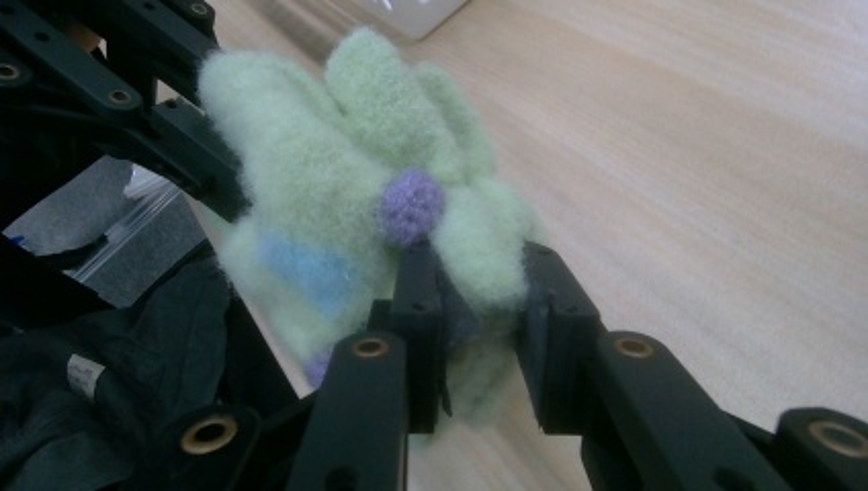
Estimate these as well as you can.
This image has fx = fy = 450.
[request] Would you mind estimating how wide the purple bobble is? A rough figure will do.
[reply] About 14mm
[request] So how far away from us is the purple bobble in this picture? A rough figure will do.
[reply] About 86mm
